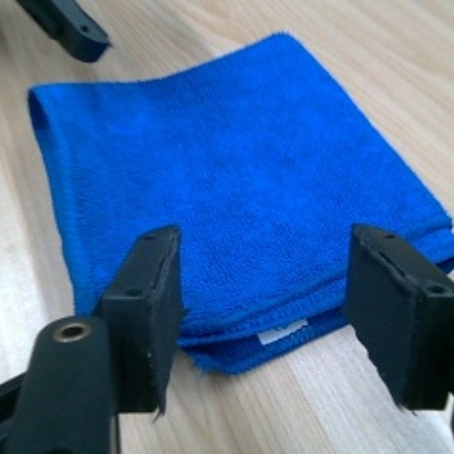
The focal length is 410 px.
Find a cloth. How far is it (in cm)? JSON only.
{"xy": [227, 171], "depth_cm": 20.1}
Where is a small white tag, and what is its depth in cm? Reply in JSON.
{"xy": [280, 331], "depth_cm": 16.2}
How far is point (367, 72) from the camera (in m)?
0.274
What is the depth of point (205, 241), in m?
0.177
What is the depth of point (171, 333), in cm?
8.7
